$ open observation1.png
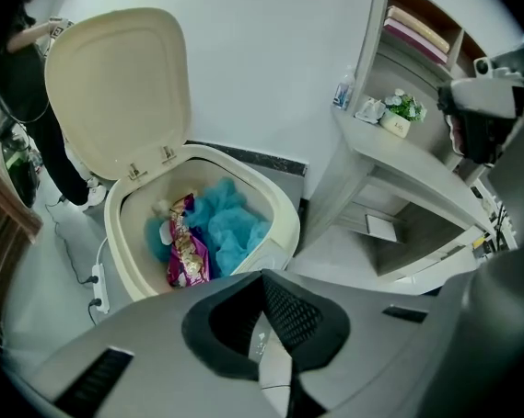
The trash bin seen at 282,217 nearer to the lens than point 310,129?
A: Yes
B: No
A
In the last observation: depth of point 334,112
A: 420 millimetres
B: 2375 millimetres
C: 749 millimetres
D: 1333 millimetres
A
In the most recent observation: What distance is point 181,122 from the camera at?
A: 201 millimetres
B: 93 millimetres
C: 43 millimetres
A
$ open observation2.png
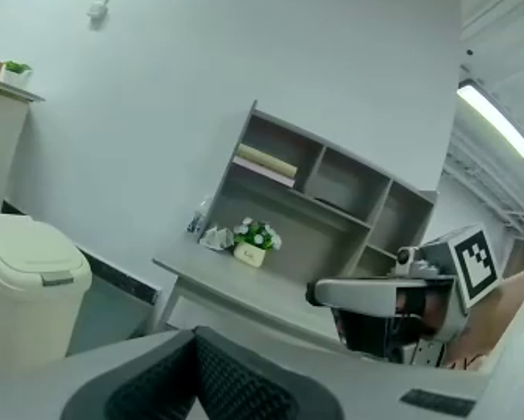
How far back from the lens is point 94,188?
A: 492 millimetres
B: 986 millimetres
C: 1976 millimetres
B
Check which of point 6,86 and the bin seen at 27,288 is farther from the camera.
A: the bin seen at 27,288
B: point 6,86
B
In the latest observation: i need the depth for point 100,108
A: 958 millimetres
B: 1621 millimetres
A
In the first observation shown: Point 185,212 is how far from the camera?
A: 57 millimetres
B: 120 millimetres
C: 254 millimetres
C
